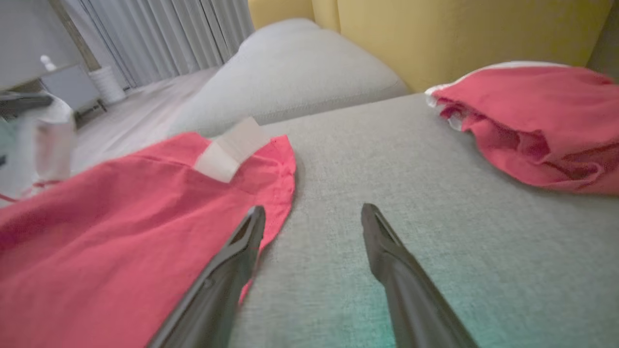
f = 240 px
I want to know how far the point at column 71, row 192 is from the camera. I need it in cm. 14.8 cm
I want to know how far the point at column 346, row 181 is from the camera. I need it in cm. 18.1 cm
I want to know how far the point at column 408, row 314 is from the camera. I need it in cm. 6.0 cm
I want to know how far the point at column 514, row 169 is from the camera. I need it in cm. 15.0 cm
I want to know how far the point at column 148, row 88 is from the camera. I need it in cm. 292.2 cm
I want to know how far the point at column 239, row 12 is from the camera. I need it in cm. 284.8 cm
